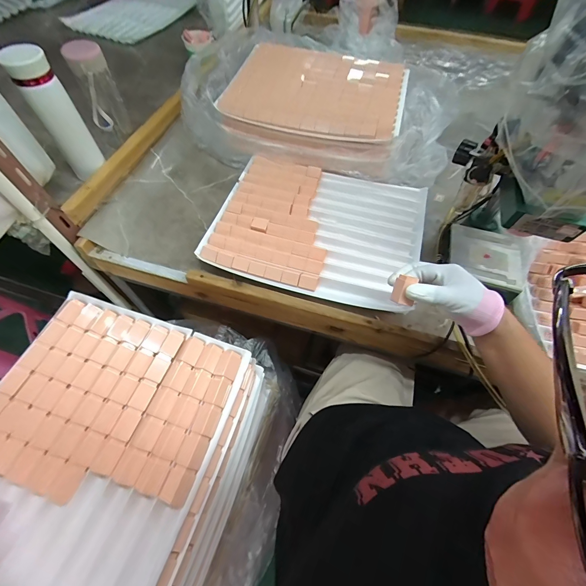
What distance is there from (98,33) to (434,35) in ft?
3.514

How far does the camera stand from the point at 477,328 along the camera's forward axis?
1.222 feet

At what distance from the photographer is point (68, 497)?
13.23 inches

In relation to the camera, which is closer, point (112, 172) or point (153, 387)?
point (153, 387)

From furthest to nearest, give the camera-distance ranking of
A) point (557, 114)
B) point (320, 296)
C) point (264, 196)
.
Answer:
point (264, 196) > point (320, 296) > point (557, 114)

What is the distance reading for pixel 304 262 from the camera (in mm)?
520

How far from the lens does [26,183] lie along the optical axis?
0.457 metres

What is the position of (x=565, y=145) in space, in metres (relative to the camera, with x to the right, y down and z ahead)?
(0.292, -0.158, 0.314)

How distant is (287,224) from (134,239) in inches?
12.05

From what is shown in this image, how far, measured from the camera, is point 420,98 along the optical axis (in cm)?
65.2

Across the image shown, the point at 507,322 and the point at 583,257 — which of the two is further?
the point at 583,257

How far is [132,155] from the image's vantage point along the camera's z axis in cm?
63.7

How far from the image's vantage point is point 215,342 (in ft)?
1.412

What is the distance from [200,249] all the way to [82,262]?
266mm

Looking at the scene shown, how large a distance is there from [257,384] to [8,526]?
1.054ft

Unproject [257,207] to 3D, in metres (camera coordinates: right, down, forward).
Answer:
(-0.070, -0.169, 0.579)

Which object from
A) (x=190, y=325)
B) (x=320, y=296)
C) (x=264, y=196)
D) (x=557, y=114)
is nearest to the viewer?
(x=557, y=114)

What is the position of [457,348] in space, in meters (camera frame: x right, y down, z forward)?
(0.261, 0.088, 0.465)

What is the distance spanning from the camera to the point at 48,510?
0.342 meters

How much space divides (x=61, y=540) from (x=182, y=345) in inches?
9.55

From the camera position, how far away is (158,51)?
2.911 ft

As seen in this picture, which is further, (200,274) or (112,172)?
(112,172)

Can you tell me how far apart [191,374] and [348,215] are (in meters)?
0.412
